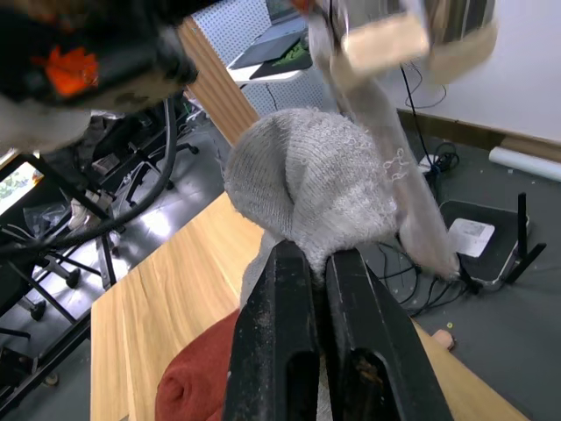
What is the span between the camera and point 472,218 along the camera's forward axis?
37.29 inches

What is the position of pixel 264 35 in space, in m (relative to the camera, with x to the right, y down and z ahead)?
(-0.058, -0.612, 1.193)

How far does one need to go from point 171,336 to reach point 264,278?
0.343m

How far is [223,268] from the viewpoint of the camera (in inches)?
16.05

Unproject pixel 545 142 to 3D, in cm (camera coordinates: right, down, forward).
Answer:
(71.9, -18.4, 91.9)

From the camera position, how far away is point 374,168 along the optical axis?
8.7cm

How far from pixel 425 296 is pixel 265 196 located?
955 millimetres

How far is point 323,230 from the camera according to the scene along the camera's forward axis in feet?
0.282

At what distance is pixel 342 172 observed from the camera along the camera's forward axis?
8.7 cm

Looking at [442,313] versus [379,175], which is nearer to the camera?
[379,175]

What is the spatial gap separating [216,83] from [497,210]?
0.879 meters

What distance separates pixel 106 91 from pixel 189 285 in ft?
1.175

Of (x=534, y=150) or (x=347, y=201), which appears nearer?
(x=347, y=201)

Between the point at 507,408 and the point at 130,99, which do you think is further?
the point at 507,408

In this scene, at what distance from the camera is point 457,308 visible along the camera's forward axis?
0.866 meters

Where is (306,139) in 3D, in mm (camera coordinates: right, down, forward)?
(7, -19, 91)

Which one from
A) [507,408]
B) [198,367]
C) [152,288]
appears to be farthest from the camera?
[152,288]

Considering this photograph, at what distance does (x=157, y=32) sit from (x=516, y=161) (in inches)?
45.95

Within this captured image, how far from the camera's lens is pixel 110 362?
397mm

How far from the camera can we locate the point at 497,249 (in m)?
0.859

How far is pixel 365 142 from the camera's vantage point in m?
0.089

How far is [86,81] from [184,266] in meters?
0.392

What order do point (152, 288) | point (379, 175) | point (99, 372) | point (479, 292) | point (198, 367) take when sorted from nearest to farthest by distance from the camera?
1. point (379, 175)
2. point (198, 367)
3. point (99, 372)
4. point (152, 288)
5. point (479, 292)
